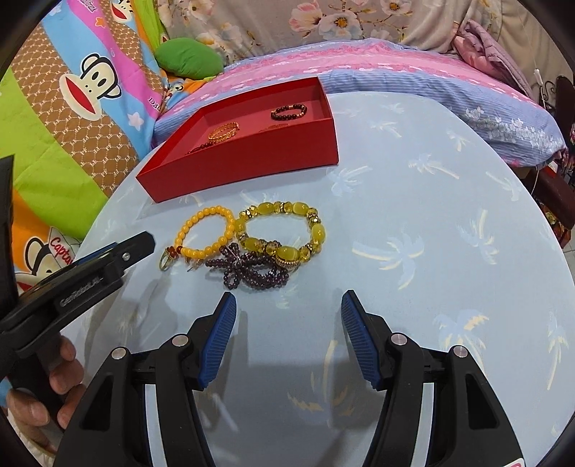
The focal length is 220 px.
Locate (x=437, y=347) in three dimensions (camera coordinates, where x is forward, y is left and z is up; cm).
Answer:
(9.5, -8.4, -6.0)

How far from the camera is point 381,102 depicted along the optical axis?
0.971ft

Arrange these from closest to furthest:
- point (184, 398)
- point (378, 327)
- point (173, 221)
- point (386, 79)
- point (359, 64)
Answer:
1. point (184, 398)
2. point (378, 327)
3. point (173, 221)
4. point (386, 79)
5. point (359, 64)

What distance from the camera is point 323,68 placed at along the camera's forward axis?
427 millimetres

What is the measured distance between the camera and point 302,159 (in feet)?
0.67

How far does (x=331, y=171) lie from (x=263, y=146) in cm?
6.8

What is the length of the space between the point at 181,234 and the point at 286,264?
11.6 cm

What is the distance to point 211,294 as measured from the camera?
0.511ft

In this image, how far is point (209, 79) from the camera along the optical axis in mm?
724

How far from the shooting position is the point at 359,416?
0.09 metres

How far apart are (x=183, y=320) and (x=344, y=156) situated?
21.5 cm

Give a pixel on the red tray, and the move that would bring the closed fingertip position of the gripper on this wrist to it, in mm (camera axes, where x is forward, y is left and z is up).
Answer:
(244, 158), offset (77, 44, 118)

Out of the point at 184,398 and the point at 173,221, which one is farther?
the point at 173,221

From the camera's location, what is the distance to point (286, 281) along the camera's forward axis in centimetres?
14.7

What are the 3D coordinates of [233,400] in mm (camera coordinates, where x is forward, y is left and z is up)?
(105, 33, -95)

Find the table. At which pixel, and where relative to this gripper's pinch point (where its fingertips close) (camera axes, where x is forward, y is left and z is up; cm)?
(413,216), offset (2.2, -9.5, 5.6)

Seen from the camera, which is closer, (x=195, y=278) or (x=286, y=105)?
(x=195, y=278)

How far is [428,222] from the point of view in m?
0.14

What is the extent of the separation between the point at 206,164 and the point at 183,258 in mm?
99
